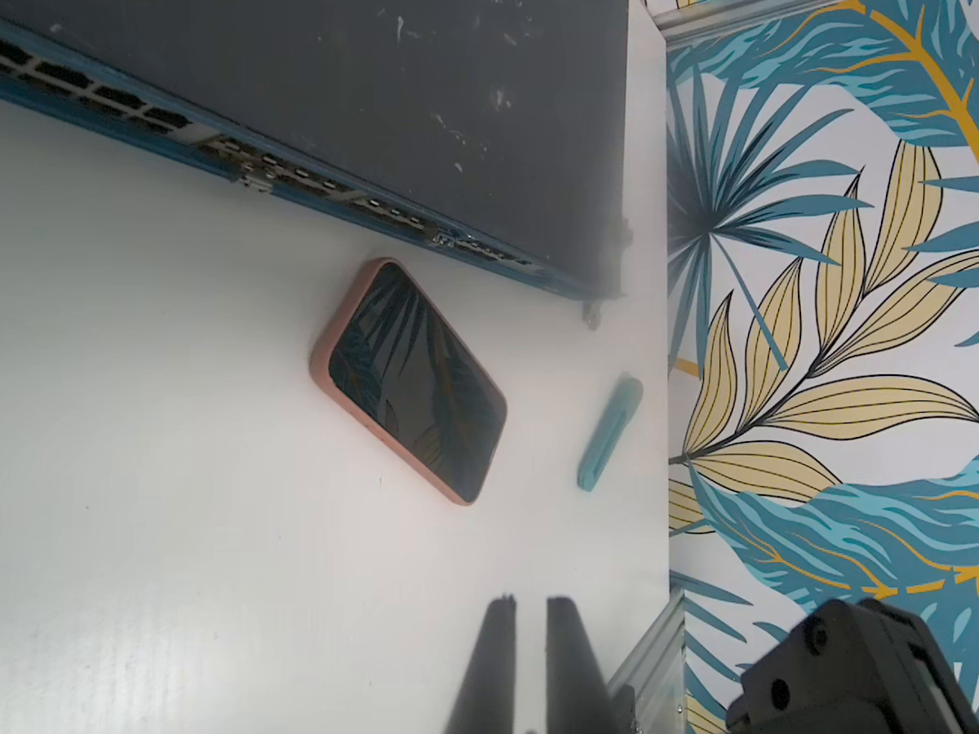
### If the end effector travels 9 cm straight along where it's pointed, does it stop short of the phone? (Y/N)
Y

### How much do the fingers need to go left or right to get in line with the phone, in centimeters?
6.4 cm to the left

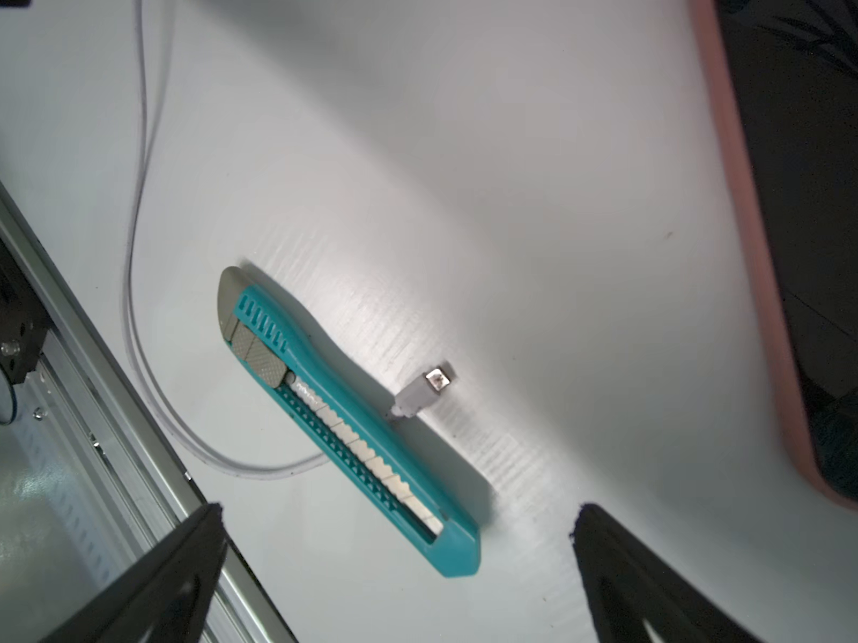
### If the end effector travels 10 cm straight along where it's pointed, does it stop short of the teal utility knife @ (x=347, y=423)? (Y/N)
N

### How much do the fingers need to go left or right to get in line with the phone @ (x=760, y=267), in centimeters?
9.6 cm to the right

